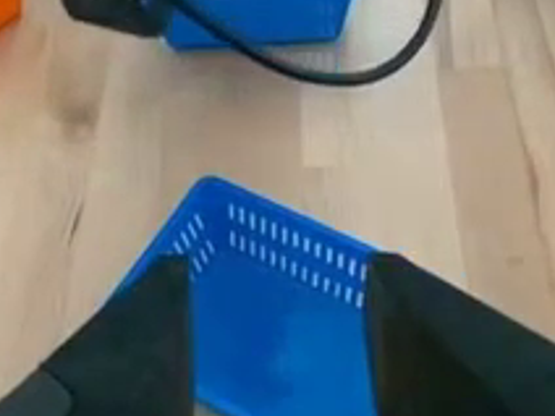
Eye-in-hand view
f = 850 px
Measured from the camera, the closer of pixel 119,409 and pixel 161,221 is pixel 119,409.
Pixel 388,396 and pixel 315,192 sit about 45 centimeters from each other.
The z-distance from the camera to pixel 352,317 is 49 centimeters.
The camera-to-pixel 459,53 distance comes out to 61 centimeters.
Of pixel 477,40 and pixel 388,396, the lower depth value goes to pixel 388,396.
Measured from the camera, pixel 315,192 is 55 centimeters away.
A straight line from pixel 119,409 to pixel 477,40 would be 58 centimeters long.
